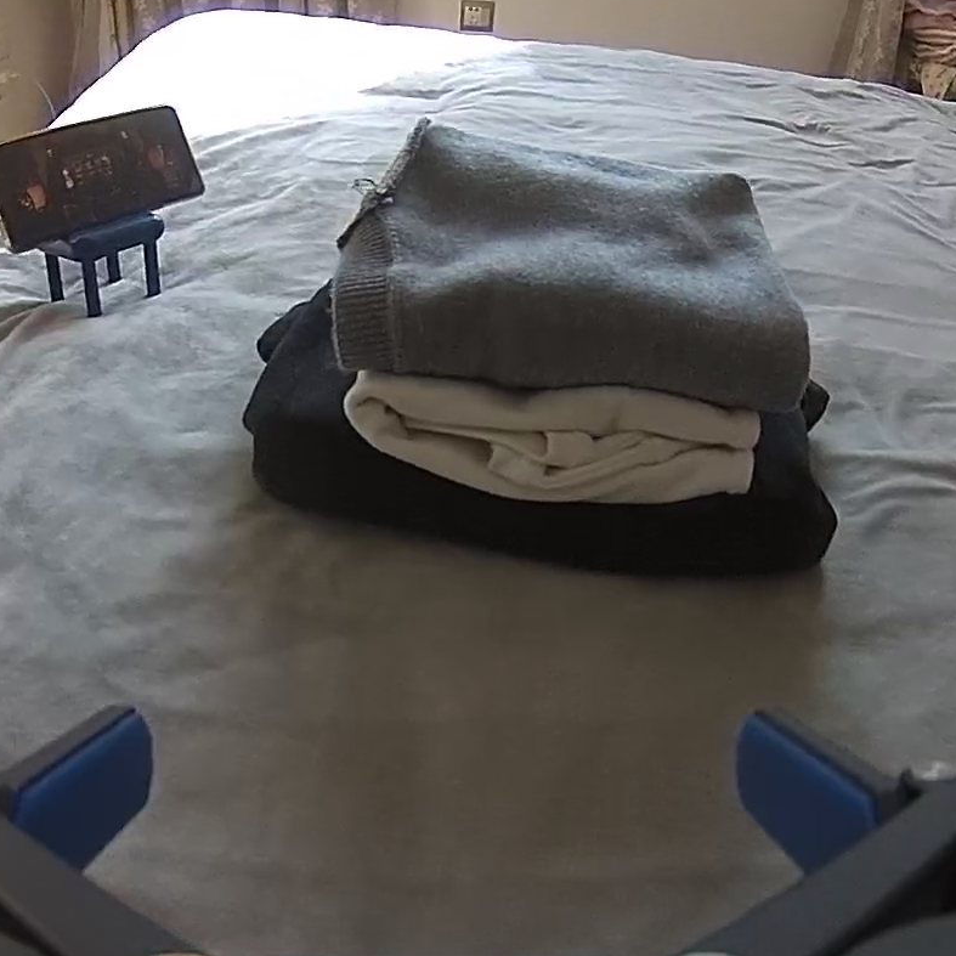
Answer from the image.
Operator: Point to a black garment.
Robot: 537,515
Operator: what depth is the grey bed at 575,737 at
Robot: 33.0 cm
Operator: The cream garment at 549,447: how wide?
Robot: 4.6 cm
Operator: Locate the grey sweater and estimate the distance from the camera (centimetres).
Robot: 563,273, 35.5 cm
